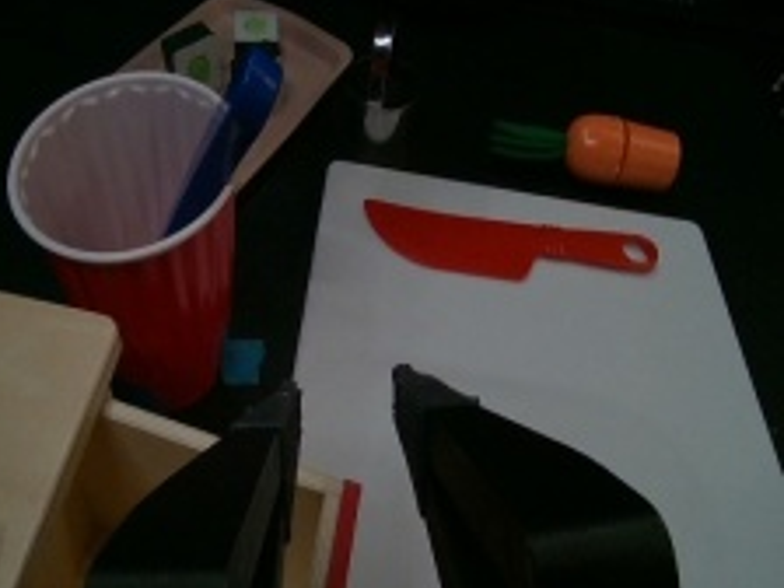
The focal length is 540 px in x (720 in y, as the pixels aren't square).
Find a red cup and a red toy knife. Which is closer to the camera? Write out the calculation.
Red cup: at (99, 180), depth ~ 25.5 cm
Red toy knife: at (463, 243), depth ~ 33.0 cm
Depths: 25.5 < 33.0
Answer: red cup
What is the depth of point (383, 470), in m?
0.258
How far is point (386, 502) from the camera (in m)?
0.251
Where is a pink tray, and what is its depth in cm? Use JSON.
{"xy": [313, 57], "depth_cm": 42.8}
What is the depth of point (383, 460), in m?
0.261
